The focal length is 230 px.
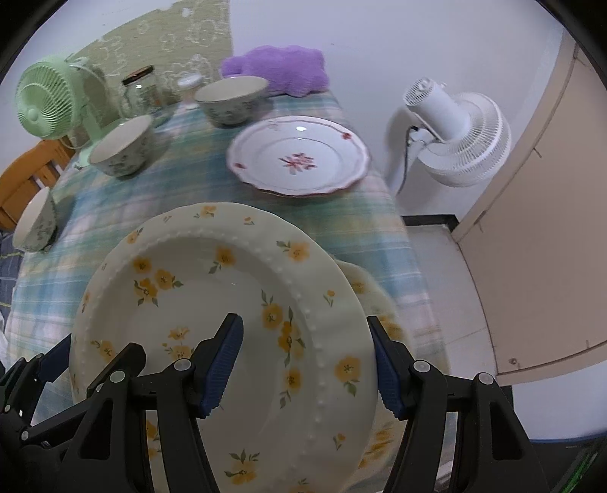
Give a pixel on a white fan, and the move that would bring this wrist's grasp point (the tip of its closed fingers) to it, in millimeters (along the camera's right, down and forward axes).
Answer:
[455,133], offset (356, -332, 271)

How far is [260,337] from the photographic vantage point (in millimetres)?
125

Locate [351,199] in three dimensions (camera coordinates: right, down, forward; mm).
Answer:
(58, -72, 269)

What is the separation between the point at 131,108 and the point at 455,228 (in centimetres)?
145.6

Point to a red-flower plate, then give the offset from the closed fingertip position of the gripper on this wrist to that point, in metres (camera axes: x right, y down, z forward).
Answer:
(300, 156), offset (-0.004, -0.179, 0.169)

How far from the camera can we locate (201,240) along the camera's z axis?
0.130 metres

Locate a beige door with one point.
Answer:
(550,228)

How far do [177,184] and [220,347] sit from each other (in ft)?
0.909

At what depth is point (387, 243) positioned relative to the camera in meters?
0.242

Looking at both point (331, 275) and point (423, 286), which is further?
point (423, 286)

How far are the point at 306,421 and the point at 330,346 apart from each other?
0.120 feet

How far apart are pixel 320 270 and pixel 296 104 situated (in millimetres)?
418

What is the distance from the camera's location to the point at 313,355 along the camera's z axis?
96mm

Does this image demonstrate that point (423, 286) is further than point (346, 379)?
Yes

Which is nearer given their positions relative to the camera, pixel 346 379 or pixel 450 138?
pixel 346 379

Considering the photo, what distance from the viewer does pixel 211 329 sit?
0.435 ft

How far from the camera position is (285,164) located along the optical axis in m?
0.290

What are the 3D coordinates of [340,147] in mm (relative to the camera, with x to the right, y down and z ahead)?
(52, -156, 296)

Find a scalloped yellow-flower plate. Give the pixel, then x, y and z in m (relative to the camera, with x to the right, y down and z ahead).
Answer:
(379, 300), at (0.061, 0.032, 0.177)

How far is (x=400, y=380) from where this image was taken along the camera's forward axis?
6.9 cm

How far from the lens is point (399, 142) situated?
0.664m
